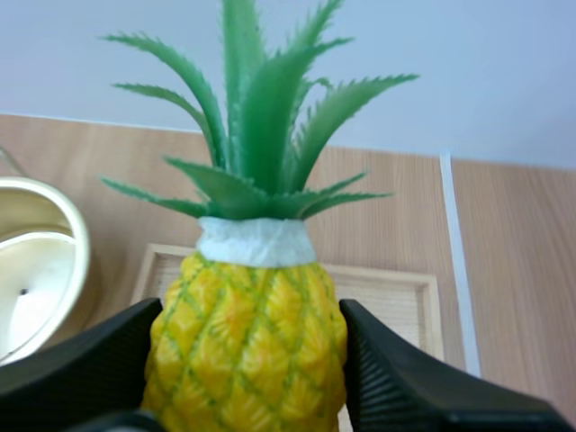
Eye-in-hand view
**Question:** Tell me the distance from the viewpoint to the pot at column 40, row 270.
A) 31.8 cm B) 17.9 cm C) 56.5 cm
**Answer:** A) 31.8 cm

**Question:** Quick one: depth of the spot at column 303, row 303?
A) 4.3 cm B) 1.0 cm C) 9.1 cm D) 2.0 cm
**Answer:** C) 9.1 cm

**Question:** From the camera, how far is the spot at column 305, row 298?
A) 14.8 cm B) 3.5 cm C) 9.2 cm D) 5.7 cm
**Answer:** C) 9.2 cm

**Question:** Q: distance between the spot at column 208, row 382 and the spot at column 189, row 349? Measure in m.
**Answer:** 0.009 m

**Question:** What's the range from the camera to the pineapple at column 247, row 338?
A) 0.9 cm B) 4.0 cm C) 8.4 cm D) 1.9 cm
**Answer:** C) 8.4 cm

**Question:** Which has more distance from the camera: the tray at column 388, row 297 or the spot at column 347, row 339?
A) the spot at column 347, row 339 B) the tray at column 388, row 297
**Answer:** B) the tray at column 388, row 297

